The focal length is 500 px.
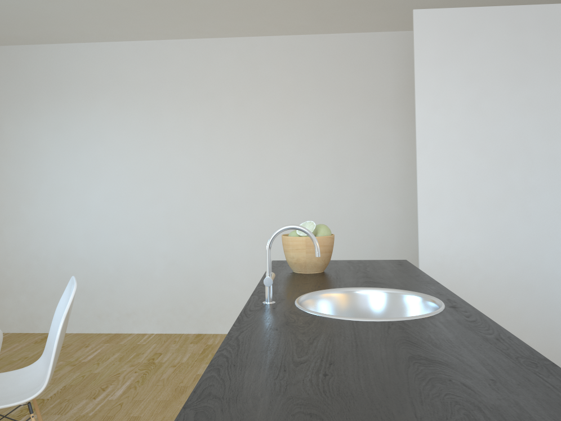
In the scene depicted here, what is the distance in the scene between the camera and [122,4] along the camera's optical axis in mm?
3674

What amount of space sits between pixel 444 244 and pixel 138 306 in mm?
2855

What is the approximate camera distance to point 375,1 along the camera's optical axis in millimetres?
3700

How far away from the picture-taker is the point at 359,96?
444cm

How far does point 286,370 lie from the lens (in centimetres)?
86

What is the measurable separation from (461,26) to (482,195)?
3.49 feet

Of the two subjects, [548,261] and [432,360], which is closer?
[432,360]

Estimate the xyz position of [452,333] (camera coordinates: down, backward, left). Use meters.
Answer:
(0.26, -1.07, -0.36)

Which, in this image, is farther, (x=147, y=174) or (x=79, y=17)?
(x=147, y=174)

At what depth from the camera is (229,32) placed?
4350 millimetres

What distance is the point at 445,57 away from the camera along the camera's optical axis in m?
3.06

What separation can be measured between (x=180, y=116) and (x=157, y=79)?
1.36 ft

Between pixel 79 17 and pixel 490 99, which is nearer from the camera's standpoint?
pixel 490 99

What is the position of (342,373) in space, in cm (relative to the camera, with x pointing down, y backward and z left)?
(27, -85, -10)

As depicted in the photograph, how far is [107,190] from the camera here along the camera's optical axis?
15.1 ft

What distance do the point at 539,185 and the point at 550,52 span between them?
0.82 metres

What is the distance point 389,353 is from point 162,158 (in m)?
3.92

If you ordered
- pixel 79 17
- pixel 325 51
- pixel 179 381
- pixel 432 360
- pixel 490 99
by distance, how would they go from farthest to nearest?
pixel 325 51
pixel 79 17
pixel 179 381
pixel 490 99
pixel 432 360

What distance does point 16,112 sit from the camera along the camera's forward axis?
4.65m

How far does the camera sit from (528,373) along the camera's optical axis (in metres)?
0.84

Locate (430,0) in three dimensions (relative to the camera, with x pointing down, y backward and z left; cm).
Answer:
(-159, -368, -114)

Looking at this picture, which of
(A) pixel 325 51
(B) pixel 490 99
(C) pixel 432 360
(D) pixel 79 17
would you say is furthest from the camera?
(A) pixel 325 51

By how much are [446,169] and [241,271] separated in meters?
2.18
